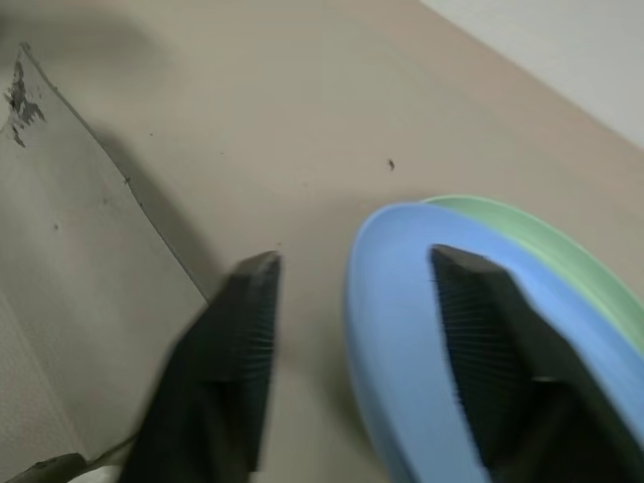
Q: Which is at a greater distance from the camera, pixel (x=614, y=288) or pixel (x=248, y=462)? Return JSON.
A: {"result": "pixel (x=614, y=288)"}
Q: Compare pixel (x=408, y=132) with pixel (x=184, y=147): which one is closer to the camera? Return JSON.
A: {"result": "pixel (x=184, y=147)"}
Q: Identify whichever of pixel (x=198, y=329) and pixel (x=137, y=170) lies farther from the camera. Return JSON.
A: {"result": "pixel (x=137, y=170)"}
Q: How far is pixel (x=408, y=132) located from pixel (x=198, y=329) (centimeters)? A rough figure will do. Return JSON.
A: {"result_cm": 28}
